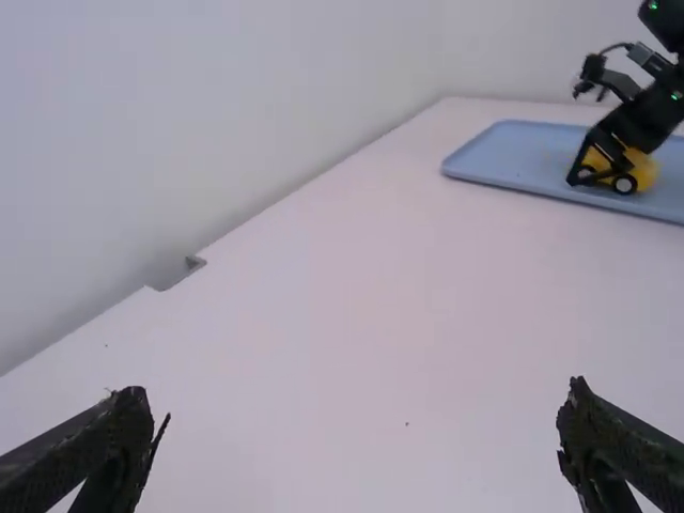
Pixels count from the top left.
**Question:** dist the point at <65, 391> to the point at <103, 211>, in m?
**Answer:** 0.186 meters

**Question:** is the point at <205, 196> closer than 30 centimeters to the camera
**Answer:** no

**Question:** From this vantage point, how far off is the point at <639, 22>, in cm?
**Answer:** 70.8 centimeters

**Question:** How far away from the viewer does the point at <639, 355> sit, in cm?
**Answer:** 32.9 centimeters

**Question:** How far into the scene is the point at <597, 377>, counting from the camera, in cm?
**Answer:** 31.6 centimeters

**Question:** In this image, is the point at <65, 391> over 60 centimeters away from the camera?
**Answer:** no

